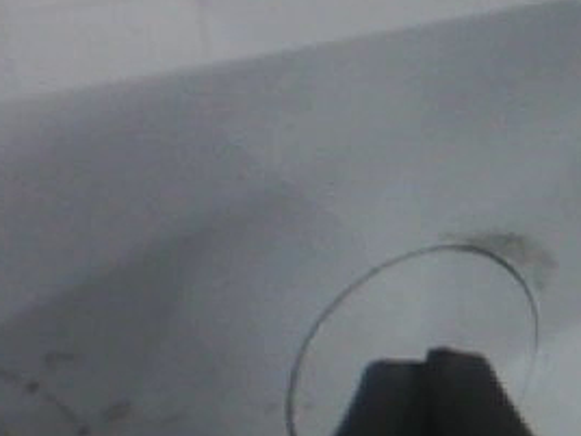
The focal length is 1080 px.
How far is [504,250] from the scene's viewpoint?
13.5cm

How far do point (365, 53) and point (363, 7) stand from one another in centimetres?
1.0

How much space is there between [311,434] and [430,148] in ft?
0.12

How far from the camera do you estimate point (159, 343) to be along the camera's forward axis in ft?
0.40

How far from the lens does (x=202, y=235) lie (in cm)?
12.0

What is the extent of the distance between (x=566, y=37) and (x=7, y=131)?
6.5cm

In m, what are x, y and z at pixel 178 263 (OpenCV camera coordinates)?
(-0.012, 0.005, 0.120)

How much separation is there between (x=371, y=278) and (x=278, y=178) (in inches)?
0.72

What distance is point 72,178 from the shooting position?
0.370 feet

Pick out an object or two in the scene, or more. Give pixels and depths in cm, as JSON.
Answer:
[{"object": "round button", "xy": [475, 296], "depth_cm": 13.6}]

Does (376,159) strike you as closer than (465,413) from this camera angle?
No

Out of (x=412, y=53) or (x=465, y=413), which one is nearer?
(x=465, y=413)

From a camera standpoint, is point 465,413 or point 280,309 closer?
point 465,413

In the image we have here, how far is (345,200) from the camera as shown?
0.408ft

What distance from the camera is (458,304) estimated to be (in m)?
0.14

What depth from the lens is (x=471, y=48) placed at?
0.12 metres

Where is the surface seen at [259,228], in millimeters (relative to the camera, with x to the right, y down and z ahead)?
(-3, 1, 122)

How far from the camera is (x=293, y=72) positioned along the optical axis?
117mm
